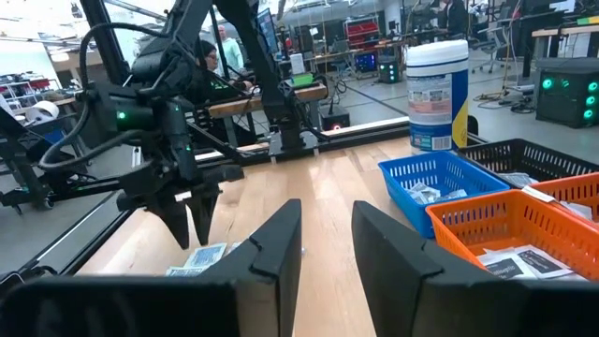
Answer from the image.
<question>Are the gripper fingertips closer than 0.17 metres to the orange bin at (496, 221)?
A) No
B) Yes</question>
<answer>A) No</answer>
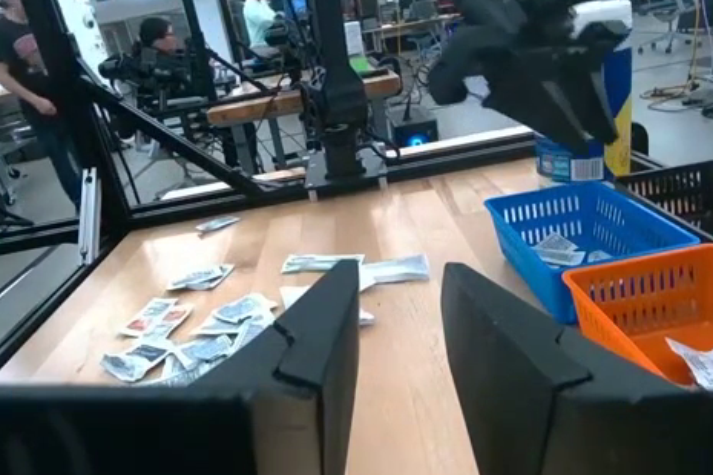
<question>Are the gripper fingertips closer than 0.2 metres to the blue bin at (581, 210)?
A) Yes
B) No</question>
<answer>B) No</answer>
